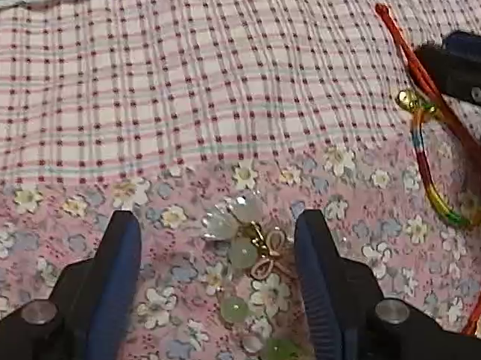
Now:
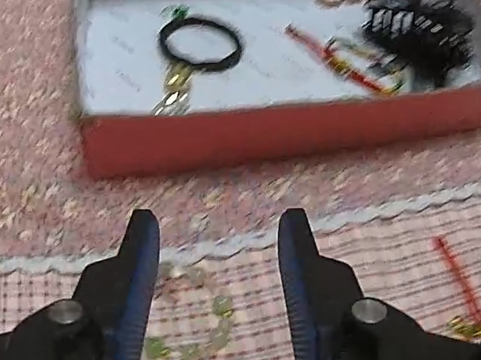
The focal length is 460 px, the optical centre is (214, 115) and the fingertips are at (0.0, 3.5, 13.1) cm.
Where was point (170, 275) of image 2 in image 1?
[60, 14]
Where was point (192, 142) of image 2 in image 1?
out of view
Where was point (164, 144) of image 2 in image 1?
out of view
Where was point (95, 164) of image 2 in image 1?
out of view
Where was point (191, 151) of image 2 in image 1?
out of view
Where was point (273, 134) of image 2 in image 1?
out of view
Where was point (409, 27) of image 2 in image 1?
out of view
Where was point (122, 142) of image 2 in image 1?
out of view
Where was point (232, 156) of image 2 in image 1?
out of view
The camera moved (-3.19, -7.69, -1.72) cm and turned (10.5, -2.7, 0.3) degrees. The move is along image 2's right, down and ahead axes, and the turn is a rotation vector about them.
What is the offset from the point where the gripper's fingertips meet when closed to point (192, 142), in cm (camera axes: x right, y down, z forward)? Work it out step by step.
Same point in image 1: out of view, so can't triangulate
Depth by eye ≈ 20.7 cm
Right of the camera = (x - centre x) × depth / focal length = (192 - 214) × 20.7 / 460 = -1.0 cm
Down from the camera = (y - centre y) × depth / focal length = (142 - 115) × 20.7 / 460 = 1.2 cm
Offset = (right, down, depth) - fingertips = (-1.0, 1.2, 20.7) - (0.0, 3.5, 13.1) = (-1.0, -2.3, 7.6) cm
Between the fingers? no
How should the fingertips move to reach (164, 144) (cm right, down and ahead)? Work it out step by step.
Same point in image 1: out of view, so can't triangulate
Depth by eye ≈ 20.5 cm
Right of the camera = (x - centre x) × depth / focal length = (164 - 214) × 20.5 / 460 = -2.2 cm
Down from the camera = (y - centre y) × depth / focal length = (144 - 115) × 20.5 / 460 = 1.3 cm
Offset = (right, down, depth) - fingertips = (-2.2, 1.3, 20.5) - (0.0, 3.5, 13.1) = (-2.2, -2.2, 7.4) cm
Between the fingers? no
